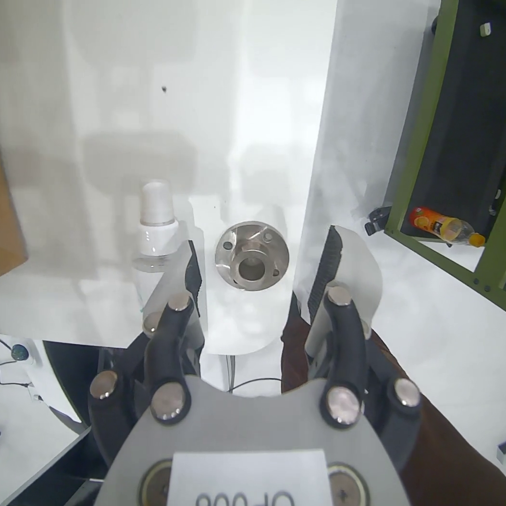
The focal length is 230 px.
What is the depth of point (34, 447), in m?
1.220
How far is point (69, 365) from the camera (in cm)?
60.4
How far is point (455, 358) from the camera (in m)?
1.058
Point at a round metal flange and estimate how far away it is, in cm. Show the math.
Position in the image: (251, 258)
Edge pixels: (215, 256), (288, 256)
Apparent span = 288 - 215 = 73 px
Physical span ≈ 5.5 cm
Depth = focal length * physical span / apparent span = 230 * 5.5 / 73 = 17.3 cm
